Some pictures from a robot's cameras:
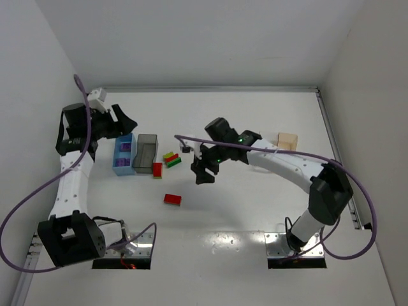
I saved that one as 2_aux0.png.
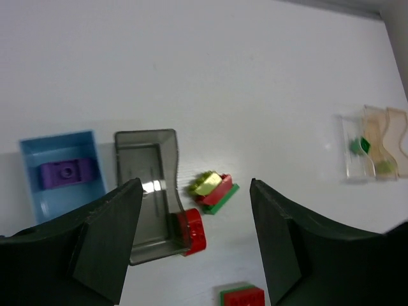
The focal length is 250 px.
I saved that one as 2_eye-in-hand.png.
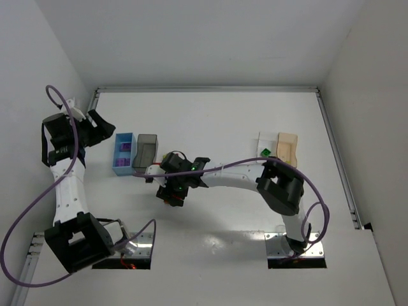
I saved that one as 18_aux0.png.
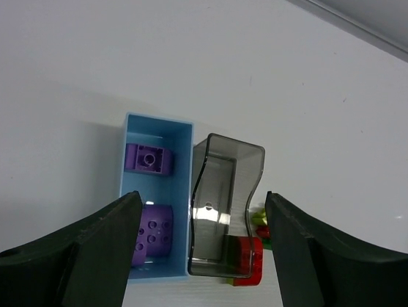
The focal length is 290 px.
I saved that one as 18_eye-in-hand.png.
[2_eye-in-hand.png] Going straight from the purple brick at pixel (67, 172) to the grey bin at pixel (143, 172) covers four inches.
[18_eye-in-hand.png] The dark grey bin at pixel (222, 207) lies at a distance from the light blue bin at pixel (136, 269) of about six inches.
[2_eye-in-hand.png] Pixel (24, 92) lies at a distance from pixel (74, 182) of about six inches.
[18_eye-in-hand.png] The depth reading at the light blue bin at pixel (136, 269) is twelve inches.
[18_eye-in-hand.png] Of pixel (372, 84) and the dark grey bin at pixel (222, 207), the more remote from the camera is pixel (372, 84).
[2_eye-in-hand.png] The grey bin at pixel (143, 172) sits fifteen inches from the camera.
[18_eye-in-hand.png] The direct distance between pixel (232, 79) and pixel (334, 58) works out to nine inches.
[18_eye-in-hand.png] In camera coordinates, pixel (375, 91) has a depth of twenty-three inches.
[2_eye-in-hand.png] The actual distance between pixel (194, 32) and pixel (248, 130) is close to eight inches.
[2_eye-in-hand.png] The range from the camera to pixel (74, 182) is twelve inches.
